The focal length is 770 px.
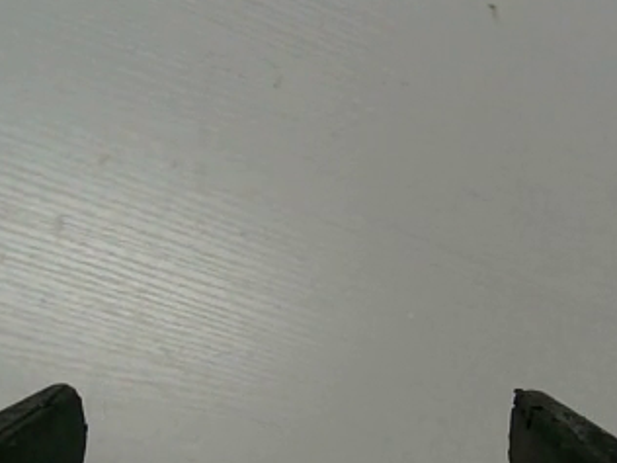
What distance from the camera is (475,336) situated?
387 millimetres

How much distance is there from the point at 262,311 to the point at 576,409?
189 mm

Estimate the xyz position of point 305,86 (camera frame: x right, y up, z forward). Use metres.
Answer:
(-0.001, 0.067, 0.372)

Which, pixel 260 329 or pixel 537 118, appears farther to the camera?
pixel 537 118

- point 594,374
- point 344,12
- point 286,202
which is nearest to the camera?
point 286,202

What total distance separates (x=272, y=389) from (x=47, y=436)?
216mm

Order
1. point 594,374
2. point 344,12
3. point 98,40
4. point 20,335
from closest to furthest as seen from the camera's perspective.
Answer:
point 20,335, point 98,40, point 344,12, point 594,374

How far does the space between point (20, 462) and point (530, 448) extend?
85 mm

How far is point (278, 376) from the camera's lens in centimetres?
34.0

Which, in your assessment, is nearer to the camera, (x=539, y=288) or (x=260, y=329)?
(x=260, y=329)

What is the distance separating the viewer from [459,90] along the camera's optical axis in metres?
0.410

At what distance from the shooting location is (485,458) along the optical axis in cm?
37.7

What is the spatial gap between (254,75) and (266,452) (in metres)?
0.171

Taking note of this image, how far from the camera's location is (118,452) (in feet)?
1.005

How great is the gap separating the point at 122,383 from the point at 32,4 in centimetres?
15.9

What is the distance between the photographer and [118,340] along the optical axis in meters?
0.315

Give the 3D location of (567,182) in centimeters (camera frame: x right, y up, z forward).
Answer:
(14.4, 2.7, 43.0)

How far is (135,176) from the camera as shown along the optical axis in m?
0.331

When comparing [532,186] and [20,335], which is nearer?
[20,335]

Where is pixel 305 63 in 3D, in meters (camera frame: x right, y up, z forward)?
(-0.001, 0.079, 0.374)

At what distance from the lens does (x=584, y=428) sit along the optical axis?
115 mm

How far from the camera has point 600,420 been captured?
41.2 cm

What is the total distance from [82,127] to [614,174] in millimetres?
296
